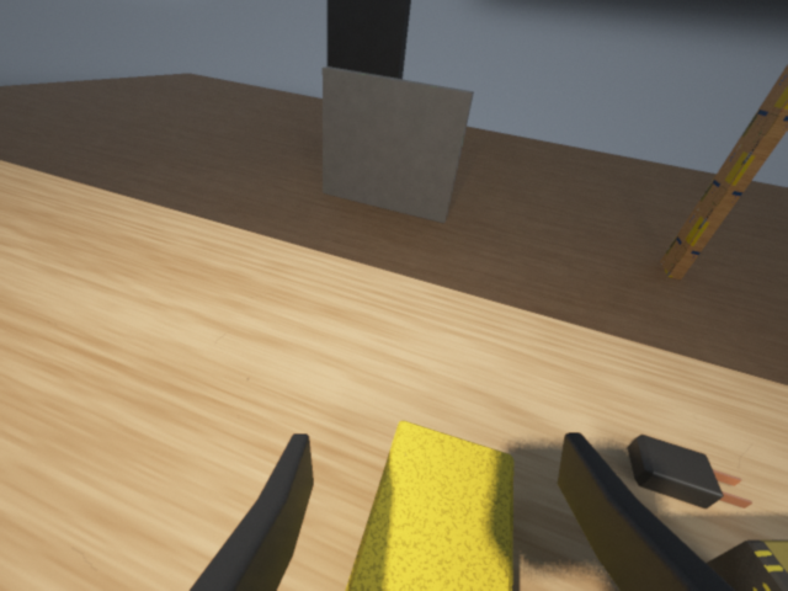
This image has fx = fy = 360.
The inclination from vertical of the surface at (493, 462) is 90 deg.
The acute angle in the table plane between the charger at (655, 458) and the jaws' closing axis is 18 deg.
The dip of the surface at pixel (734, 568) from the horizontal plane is 90 deg.
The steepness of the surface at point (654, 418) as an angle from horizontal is 0 deg.
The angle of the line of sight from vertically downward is 54 deg.
